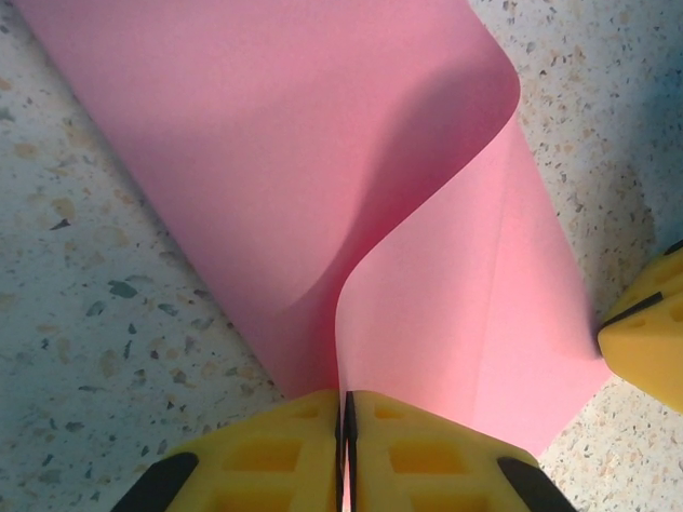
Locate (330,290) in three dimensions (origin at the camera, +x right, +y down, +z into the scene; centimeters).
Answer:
(-0.3, 0.8, 9.9)

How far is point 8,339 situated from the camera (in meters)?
0.075

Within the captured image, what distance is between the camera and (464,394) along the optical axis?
117mm

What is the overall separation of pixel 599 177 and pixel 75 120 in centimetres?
14.2

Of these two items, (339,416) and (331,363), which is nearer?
(339,416)

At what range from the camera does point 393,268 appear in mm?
104

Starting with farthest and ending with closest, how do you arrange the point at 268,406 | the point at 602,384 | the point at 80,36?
1. the point at 602,384
2. the point at 268,406
3. the point at 80,36

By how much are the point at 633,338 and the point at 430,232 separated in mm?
71

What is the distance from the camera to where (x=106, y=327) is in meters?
0.081

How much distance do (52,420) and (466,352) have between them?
0.096 m

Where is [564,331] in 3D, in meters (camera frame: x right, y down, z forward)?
(0.071, 0.024, 0.132)

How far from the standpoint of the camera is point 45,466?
3.10 inches

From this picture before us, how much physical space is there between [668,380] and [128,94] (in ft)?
0.499

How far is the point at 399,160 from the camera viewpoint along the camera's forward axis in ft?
0.340

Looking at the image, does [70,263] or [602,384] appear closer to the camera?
[70,263]

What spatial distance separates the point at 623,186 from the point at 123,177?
14.6 cm

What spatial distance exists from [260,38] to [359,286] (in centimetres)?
5.9

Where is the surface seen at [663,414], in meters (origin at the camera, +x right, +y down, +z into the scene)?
(0.121, 0.059, 0.156)

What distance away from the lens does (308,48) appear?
0.302 ft

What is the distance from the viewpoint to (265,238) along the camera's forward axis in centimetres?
9.2

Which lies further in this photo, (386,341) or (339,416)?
(386,341)

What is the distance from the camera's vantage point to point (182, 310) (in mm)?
86

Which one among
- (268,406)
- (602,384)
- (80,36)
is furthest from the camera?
(602,384)
